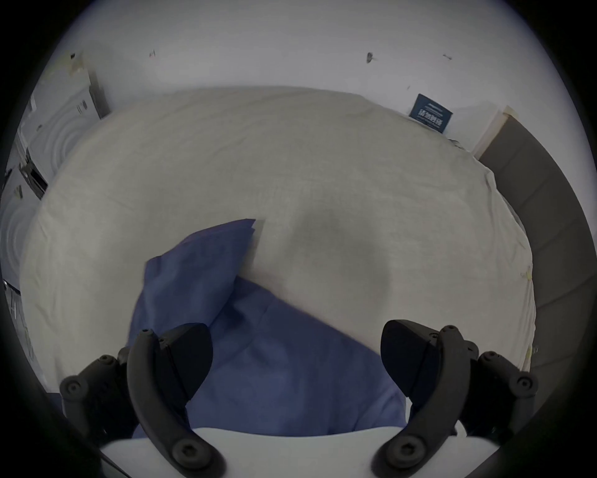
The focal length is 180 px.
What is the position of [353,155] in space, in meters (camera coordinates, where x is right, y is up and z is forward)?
(0.092, 0.142, 0.269)

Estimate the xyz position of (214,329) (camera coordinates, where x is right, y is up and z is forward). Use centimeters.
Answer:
(-7.3, -7.8, 12.9)

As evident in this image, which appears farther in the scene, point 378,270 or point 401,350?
point 378,270

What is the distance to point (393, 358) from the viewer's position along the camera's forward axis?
7.2 centimetres

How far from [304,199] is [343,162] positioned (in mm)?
106

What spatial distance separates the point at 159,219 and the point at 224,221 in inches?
3.68

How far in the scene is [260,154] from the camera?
246 millimetres

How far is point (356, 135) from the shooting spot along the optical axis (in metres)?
0.310

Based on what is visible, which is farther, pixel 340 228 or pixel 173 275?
pixel 340 228

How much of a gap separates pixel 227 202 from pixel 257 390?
198mm

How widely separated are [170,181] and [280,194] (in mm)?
171

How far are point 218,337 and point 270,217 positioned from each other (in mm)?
134

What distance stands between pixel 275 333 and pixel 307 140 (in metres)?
0.289

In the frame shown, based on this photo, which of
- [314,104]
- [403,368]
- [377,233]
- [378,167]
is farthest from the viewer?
[314,104]

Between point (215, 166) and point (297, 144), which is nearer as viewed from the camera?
point (215, 166)

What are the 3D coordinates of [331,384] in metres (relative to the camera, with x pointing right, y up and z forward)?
(0.028, -0.123, 0.116)

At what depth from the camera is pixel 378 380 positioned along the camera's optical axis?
11.7 centimetres

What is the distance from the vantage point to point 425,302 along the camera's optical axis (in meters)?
0.163

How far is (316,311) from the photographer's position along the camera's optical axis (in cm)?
15.4

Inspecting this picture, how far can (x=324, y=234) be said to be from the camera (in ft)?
0.628

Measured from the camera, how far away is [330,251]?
0.599ft

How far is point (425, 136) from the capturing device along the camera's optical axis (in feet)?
1.291

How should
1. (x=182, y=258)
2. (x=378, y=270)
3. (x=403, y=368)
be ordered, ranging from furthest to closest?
1. (x=378, y=270)
2. (x=182, y=258)
3. (x=403, y=368)
